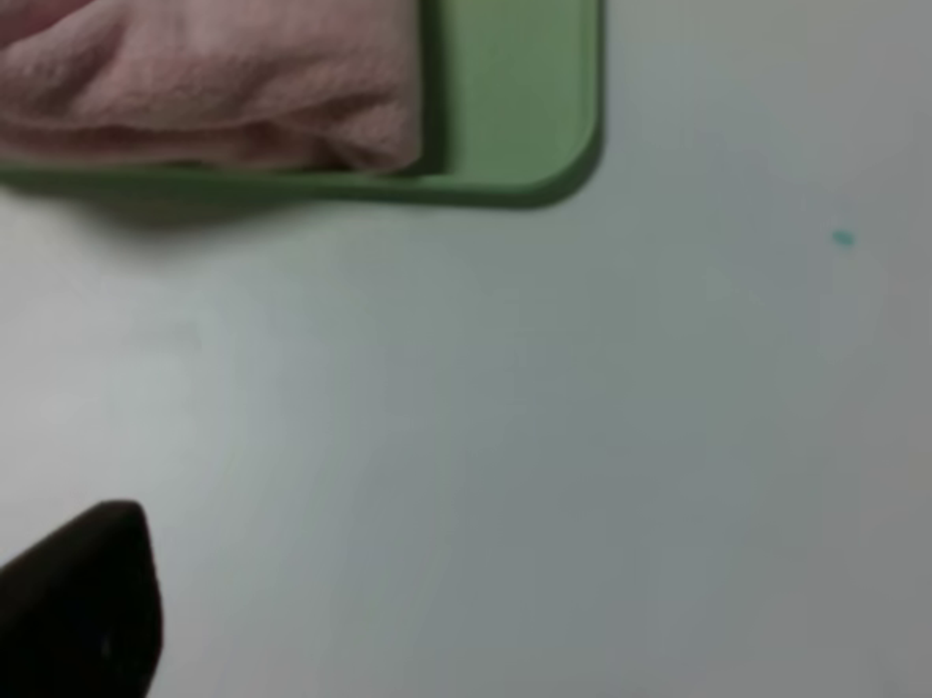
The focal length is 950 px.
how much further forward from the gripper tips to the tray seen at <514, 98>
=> approximately 11.3 in
